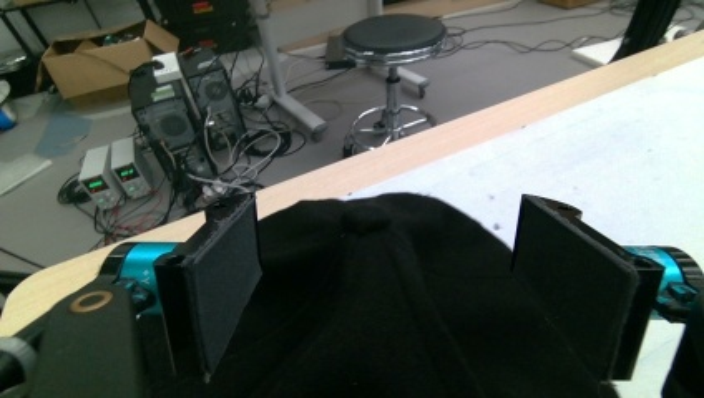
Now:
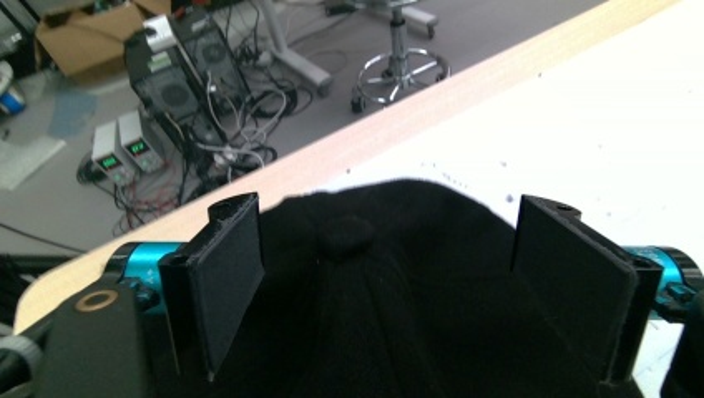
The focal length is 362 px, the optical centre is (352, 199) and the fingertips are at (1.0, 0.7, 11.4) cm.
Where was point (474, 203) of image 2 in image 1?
[468, 218]
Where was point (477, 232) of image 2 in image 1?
[473, 240]
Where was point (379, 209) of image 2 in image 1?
[389, 208]
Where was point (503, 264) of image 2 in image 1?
[501, 266]
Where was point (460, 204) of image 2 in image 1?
[457, 217]
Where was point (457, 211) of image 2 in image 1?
[455, 222]
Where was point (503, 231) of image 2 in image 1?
[495, 242]
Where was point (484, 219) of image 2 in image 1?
[478, 231]
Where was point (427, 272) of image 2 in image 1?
[426, 268]
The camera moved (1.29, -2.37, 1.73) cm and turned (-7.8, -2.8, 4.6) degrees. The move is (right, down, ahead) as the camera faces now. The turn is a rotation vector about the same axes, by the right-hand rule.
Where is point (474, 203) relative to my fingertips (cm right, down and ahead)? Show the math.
In image 1: (468, 218)
Lens distortion: small
Corrected for the turn = (468, 218) rotated by (7.8, 2.8, -4.6) degrees = (488, 158)
Disparity in y = 158 - 203 = -45 px
Pixels from centre = 158 - 199 = -41 px
Depth = (focal length * move down - pixels from centre * move ahead) / disparity = (362 * (-2.37) - (-41) * 1.73) / (-45) = (-857.94 - (-70.93)) / (-45) = -787.01 / (-45) = 17.5 cm
Right of the camera = (x - centre x) * depth / focal length = (474 - 352) * 17.5 / 362 = 5.9 cm
Down from the camera = (y - centre y) * depth / focal length = (203 - 199) * 17.5 / 362 = 0.2 cm
From the fingertips = (right, down, depth) - fingertips = (5.9, 0.2, 17.5) - (1.0, 0.7, 11.4) = (4.9, -0.5, 6.1) cm
Between the fingers? no
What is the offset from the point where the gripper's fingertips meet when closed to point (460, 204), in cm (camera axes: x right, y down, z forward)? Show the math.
In image 1: (457, 217)
Lens distortion: small
Corrected for the turn = (457, 217) rotated by (7.8, 2.8, -4.6) degrees = (476, 158)
Disparity in y = 158 - 204 = -46 px
Pixels from centre = 158 - 199 = -41 px
Depth = (focal length * move down - pixels from centre * move ahead) / disparity = (362 * (-2.37) - (-41) * 1.73) / (-46) = (-857.94 - (-70.93)) / (-46) = -787.01 / (-46) = 17.1 cm
Right of the camera = (x - centre x) * depth / focal length = (460 - 352) * 17.1 / 362 = 5.1 cm
Down from the camera = (y - centre y) * depth / focal length = (204 - 199) * 17.1 / 362 = 0.2 cm
From the fingertips = (right, down, depth) - fingertips = (5.1, 0.2, 17.1) - (1.0, 0.7, 11.4) = (4.1, -0.5, 5.7) cm
Between the fingers? no
